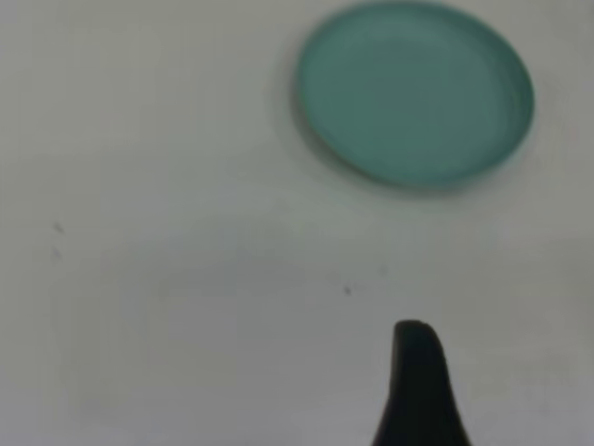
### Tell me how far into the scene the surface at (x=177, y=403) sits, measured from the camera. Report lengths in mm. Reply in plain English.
Looking through the camera, the surface at (x=177, y=403) is about 419 millimetres away.

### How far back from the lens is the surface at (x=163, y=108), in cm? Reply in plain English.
Looking through the camera, the surface at (x=163, y=108) is about 51.7 centimetres away.

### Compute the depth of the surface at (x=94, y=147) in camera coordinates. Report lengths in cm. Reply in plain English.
From the lens, the surface at (x=94, y=147) is about 49.6 centimetres away.

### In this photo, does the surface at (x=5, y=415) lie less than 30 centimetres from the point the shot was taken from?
no

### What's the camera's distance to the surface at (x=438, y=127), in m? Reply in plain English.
Looking through the camera, the surface at (x=438, y=127) is about 0.527 metres away.

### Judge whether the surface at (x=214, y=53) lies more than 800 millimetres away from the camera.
no

